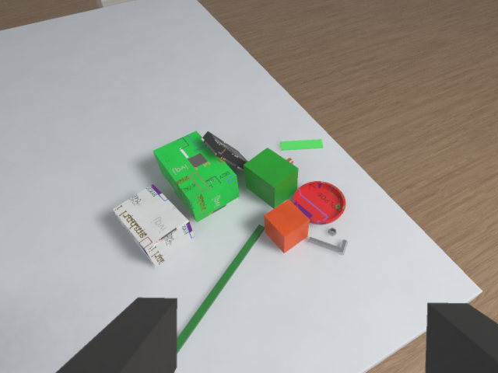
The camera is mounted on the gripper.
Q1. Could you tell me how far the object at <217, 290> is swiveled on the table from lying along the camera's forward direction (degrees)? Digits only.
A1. 37

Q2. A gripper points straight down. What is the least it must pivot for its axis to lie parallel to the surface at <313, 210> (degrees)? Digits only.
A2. 90

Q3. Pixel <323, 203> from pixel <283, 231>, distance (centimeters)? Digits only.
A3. 9.9

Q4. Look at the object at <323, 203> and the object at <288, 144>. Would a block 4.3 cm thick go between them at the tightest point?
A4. Yes.

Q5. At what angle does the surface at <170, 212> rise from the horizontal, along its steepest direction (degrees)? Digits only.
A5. 0

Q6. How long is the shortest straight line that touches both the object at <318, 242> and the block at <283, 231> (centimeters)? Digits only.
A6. 0.4

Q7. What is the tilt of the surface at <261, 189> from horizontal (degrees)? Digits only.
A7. 90

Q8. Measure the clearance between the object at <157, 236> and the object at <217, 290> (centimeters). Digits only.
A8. 6.4

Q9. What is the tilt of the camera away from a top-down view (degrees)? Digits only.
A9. 40

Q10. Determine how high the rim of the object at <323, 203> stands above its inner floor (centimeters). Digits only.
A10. 0.9

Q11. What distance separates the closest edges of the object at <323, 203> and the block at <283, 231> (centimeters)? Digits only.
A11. 1.0

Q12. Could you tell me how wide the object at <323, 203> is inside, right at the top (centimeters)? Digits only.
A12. 6.7

